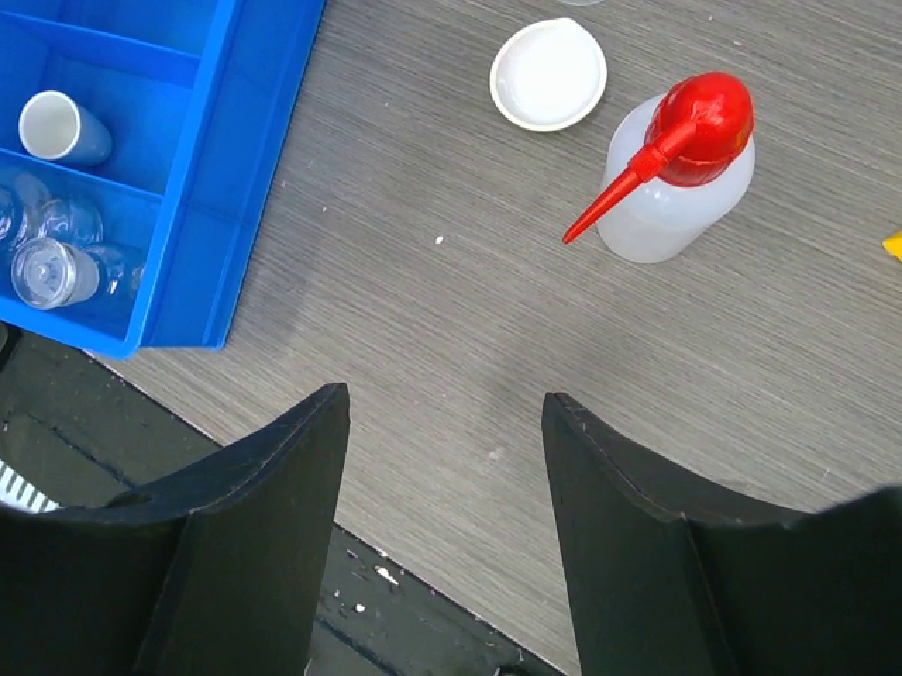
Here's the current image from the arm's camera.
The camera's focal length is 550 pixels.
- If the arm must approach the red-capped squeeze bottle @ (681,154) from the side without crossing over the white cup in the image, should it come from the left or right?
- right
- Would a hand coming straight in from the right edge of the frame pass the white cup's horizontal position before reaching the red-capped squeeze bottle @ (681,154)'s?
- no
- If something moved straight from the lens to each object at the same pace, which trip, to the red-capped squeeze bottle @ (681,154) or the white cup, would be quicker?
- the red-capped squeeze bottle
